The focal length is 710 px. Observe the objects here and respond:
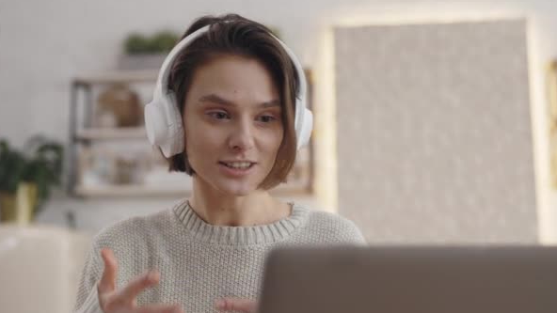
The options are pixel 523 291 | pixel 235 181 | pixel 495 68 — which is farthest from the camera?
pixel 495 68

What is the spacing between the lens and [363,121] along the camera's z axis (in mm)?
2997

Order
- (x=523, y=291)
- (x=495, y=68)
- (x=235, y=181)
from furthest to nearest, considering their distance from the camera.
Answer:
(x=495, y=68) → (x=235, y=181) → (x=523, y=291)

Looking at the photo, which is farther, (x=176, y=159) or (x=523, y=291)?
(x=176, y=159)

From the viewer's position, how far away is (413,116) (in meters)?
2.98

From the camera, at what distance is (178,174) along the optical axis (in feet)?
10.2

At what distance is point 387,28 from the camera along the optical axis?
3.03m

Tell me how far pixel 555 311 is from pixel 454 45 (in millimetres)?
2715

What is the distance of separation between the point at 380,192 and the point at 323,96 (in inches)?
19.3

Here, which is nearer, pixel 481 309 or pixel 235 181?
pixel 481 309

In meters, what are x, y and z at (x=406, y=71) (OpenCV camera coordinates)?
(0.54, -0.36, 3.00)

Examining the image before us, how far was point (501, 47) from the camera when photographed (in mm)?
2969

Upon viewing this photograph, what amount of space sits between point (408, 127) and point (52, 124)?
1.62m

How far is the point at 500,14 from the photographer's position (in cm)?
302

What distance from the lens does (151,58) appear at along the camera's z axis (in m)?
3.16

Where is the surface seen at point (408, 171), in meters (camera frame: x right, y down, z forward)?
(0.54, 0.06, 2.96)

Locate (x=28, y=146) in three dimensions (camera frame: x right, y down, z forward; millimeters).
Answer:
(-1152, -48, 3277)

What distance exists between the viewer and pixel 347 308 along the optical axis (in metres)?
0.40

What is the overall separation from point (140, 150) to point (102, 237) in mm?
2199

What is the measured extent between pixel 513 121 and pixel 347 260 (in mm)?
2705

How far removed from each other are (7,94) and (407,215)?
1.93 metres

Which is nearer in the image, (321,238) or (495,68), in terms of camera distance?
(321,238)

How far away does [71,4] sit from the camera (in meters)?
3.32
